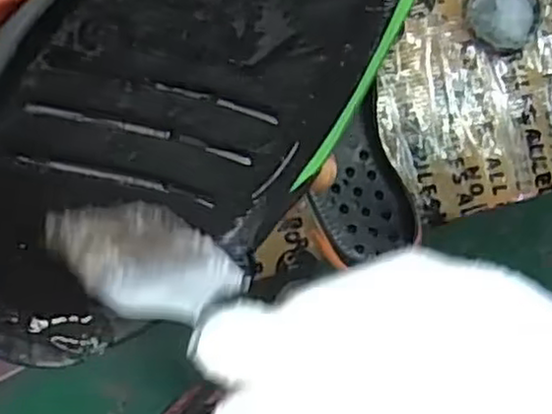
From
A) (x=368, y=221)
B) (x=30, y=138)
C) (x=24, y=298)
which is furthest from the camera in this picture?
(x=368, y=221)

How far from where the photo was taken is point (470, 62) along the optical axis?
56.6cm

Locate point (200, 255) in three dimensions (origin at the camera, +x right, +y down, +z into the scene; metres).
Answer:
(-0.023, 0.017, 0.248)

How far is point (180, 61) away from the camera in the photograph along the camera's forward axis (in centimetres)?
22.4

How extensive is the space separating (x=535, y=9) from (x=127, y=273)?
443mm

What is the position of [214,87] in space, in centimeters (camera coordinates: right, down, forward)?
(-1.7, -3.7, 23.3)

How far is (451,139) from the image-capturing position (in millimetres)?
566

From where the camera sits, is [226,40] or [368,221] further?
[368,221]

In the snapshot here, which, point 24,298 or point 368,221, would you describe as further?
point 368,221

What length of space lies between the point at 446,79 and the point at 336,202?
0.139 metres

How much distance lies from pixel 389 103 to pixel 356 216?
0.099 metres

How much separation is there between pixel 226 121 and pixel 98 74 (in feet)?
0.137

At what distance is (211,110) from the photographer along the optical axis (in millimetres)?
239

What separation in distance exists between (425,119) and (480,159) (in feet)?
0.185

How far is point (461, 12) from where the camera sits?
56.3 cm

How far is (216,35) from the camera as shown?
220 millimetres

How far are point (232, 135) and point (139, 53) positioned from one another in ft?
0.135

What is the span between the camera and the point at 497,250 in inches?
50.18

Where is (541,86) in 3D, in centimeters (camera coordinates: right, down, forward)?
(22.4, -10.3, 56.0)

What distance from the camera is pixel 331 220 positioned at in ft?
1.809

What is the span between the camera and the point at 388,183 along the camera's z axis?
552 millimetres

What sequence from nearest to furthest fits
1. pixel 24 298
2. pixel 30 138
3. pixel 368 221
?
pixel 30 138 < pixel 24 298 < pixel 368 221

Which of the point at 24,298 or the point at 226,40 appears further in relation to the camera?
the point at 24,298
